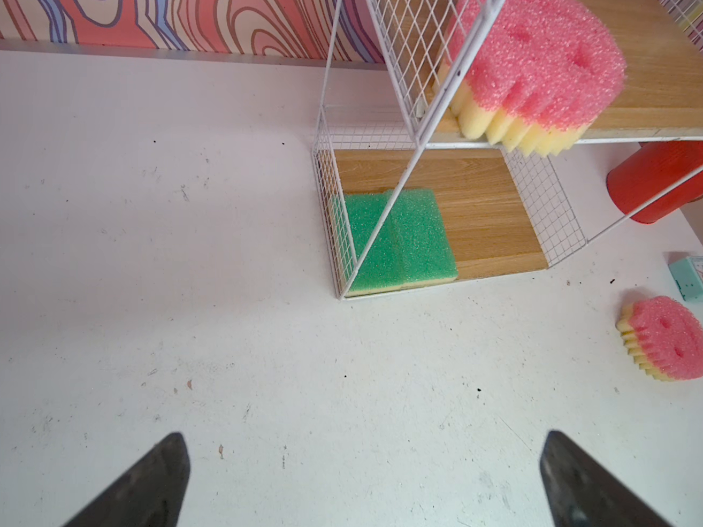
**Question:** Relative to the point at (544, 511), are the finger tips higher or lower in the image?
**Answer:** The finger tips are higher in the image.

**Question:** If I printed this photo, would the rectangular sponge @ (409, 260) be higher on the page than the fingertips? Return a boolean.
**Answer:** True.

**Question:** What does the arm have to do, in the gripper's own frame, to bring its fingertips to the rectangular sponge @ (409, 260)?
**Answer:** It's 5.3 centimetres right, 10.7 centimetres down and 30.1 centimetres forward in the gripper's frame.

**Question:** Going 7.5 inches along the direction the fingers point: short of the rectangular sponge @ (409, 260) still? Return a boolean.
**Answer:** True

